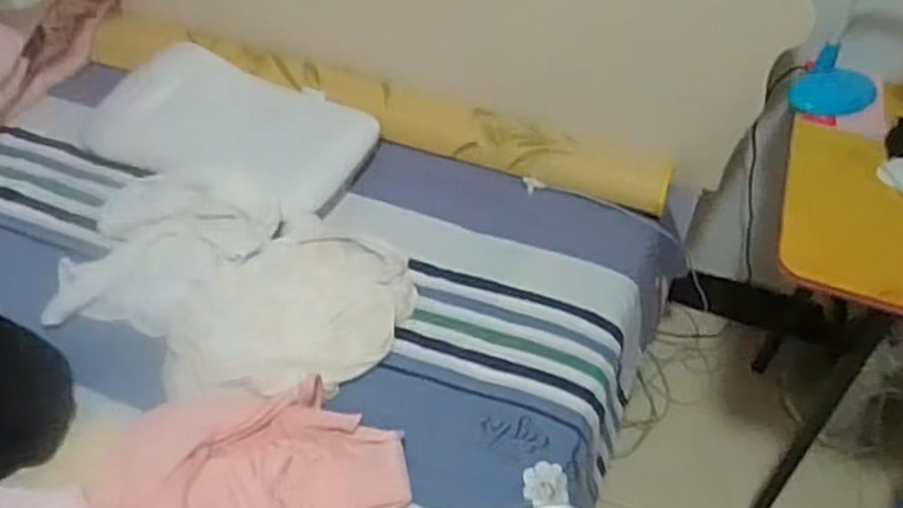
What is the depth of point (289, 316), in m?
1.164
